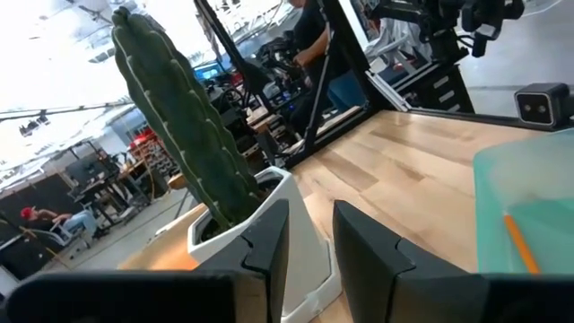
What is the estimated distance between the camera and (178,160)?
29.4 centimetres

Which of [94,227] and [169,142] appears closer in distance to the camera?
[169,142]

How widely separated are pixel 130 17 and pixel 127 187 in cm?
586.6

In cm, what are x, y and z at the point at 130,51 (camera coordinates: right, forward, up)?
(-14.4, 26.2, 10.2)

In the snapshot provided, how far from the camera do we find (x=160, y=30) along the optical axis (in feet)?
0.93

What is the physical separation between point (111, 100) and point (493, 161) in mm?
5979

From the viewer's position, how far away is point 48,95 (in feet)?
14.92

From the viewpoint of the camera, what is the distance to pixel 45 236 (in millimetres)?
4366

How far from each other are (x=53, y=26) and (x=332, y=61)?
5.36m

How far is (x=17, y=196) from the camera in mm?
4236

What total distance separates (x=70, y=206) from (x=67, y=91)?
1.89 m

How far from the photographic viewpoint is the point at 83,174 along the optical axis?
4906 mm

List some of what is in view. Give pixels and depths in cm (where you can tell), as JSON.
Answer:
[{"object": "pot", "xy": [291, 215]}, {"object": "bin", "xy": [538, 170], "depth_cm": 28.1}]

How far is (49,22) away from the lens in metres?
4.23

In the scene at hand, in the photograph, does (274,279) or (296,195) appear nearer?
(274,279)

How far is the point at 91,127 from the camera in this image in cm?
499.0

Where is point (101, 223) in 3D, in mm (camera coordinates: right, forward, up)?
(-3289, 5059, -1051)

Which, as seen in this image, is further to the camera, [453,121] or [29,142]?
[29,142]
